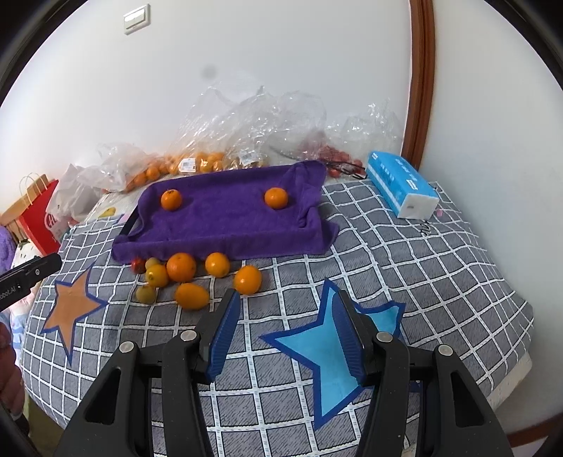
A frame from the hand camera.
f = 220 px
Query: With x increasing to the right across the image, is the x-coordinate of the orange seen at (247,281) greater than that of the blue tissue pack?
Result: No.
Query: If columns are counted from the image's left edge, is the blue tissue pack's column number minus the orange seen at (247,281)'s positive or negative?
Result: Positive.
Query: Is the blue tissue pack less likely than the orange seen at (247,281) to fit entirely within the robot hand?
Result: Yes.
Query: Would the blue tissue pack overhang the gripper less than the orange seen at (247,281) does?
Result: No.
